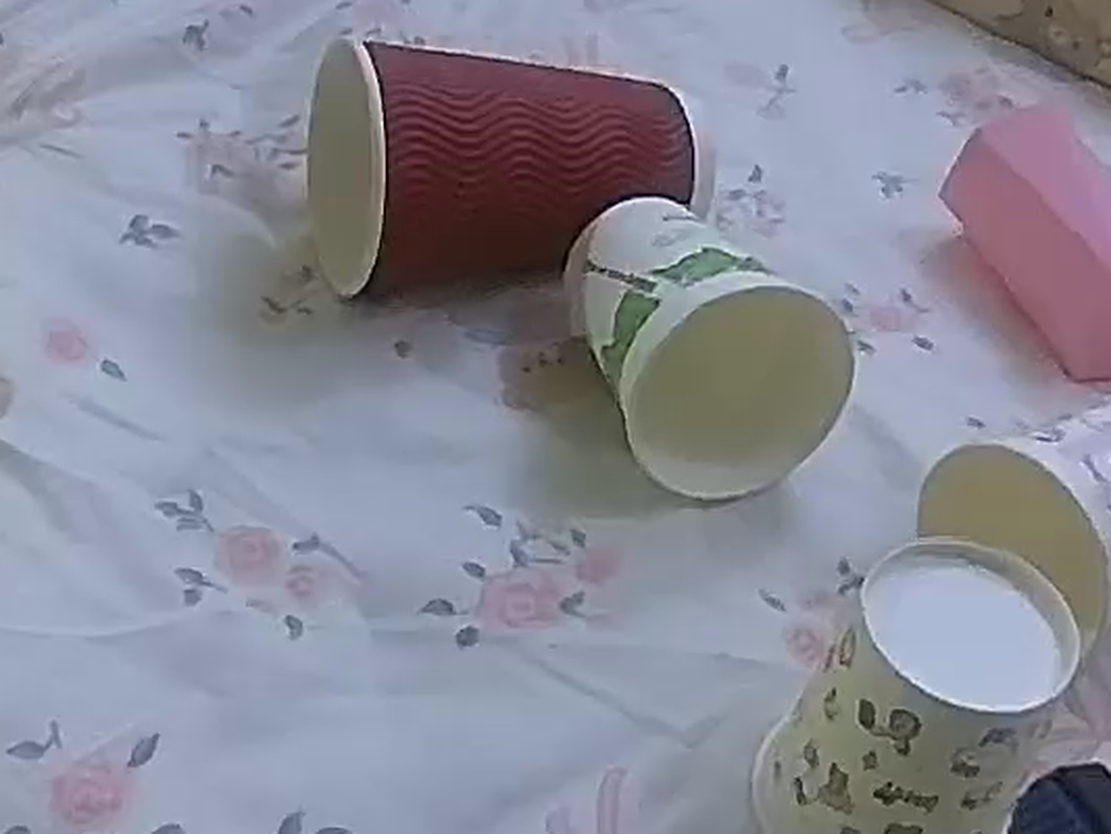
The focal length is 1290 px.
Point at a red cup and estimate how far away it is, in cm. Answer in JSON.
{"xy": [457, 169], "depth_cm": 39.6}
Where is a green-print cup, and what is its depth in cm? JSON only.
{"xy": [724, 368], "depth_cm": 35.2}
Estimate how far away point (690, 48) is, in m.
0.577
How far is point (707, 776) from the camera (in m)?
0.307
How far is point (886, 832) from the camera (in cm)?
26.9
